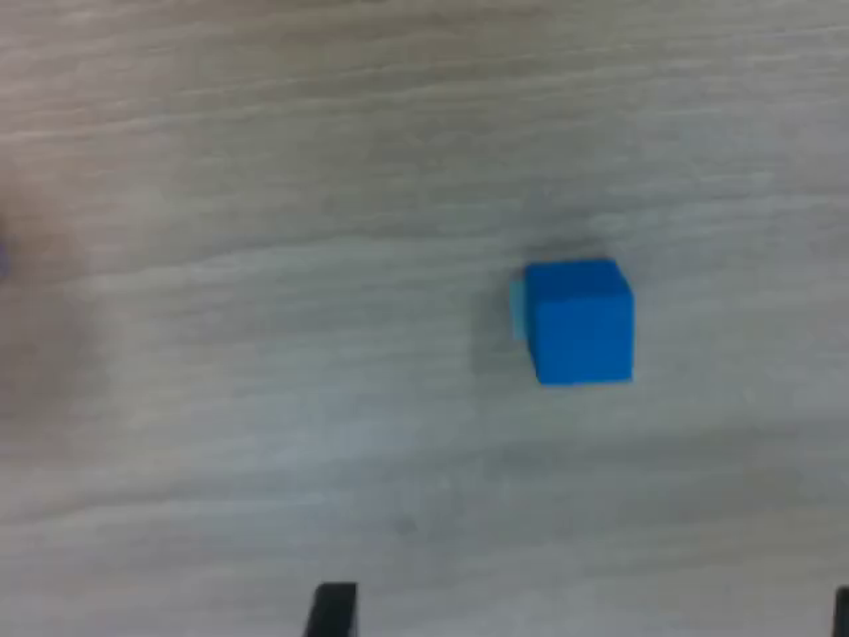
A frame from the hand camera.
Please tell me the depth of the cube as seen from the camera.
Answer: 8.2 inches from the camera.
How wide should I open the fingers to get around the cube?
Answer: roughly 1.1 inches
